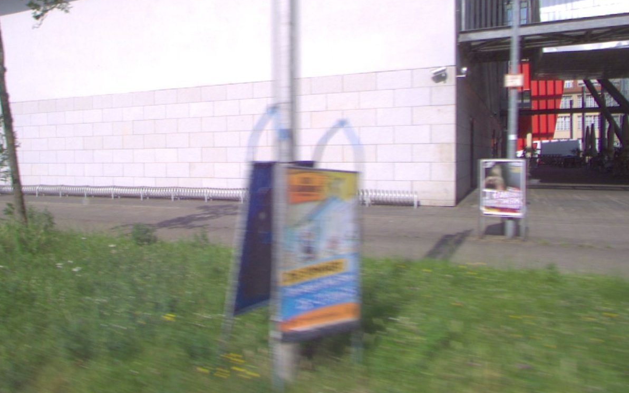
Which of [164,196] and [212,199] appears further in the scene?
[164,196]

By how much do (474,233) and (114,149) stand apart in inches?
497

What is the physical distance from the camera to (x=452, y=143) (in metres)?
13.4

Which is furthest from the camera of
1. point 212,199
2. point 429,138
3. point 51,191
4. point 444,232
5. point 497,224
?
point 51,191

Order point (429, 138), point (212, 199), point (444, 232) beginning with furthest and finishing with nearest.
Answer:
point (212, 199)
point (429, 138)
point (444, 232)

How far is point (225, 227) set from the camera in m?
10.1

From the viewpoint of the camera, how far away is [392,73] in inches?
543

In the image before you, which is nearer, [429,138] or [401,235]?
[401,235]

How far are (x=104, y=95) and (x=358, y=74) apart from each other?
9076 millimetres

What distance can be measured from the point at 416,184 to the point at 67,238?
8979 mm

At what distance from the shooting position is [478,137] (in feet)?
67.5

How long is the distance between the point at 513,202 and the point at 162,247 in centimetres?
551

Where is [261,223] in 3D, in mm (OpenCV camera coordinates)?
(-323, 156, 3107)

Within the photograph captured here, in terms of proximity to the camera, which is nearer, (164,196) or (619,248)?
(619,248)

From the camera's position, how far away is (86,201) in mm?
14953

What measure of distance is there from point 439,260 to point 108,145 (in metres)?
13.7

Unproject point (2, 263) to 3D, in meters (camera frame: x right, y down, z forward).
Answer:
(-3.65, 0.77, 5.70)

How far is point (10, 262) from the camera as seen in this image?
5.74 m

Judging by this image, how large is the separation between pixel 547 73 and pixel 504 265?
52.2 feet

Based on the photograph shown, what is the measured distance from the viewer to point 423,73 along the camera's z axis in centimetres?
1351

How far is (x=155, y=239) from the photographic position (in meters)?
7.64

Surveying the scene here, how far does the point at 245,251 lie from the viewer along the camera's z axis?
670cm

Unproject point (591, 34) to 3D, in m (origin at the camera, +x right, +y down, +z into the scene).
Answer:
(6.72, -3.85, 13.53)
